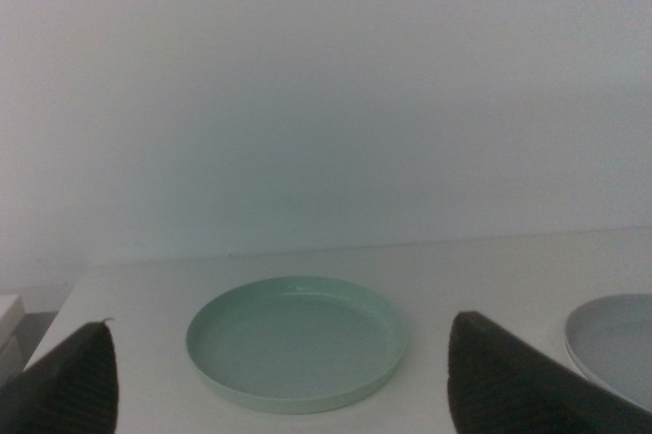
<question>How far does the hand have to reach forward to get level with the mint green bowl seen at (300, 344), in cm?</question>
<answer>29.4 centimeters</answer>
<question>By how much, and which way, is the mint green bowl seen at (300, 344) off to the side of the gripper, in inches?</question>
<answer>Right: 1.0 inches</answer>
